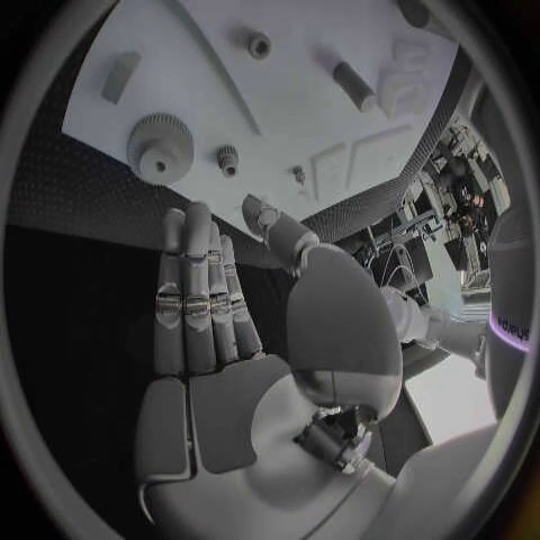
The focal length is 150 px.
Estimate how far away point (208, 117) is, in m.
0.10
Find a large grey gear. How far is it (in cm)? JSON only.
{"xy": [161, 147], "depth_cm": 8.5}
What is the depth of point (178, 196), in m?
0.17
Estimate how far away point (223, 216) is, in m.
0.24
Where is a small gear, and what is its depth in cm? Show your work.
Location: (230, 158)
Opposite edges: (227, 145), (227, 177)
Apparent size = 177 - 145 = 32 px
Physical size ≈ 2.8 cm
Distance from the camera = focal length × physical size / apparent size = 150 × 2.8 / 32 = 13.1 cm
